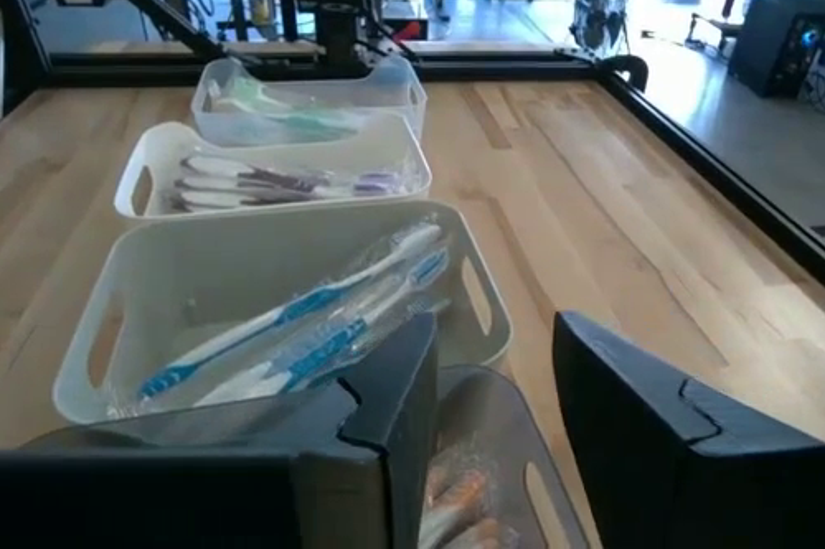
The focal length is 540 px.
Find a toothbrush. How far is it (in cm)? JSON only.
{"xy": [419, 236], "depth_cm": 32.2}
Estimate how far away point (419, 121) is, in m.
0.47
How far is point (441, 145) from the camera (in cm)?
58.3
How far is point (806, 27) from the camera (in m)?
2.94
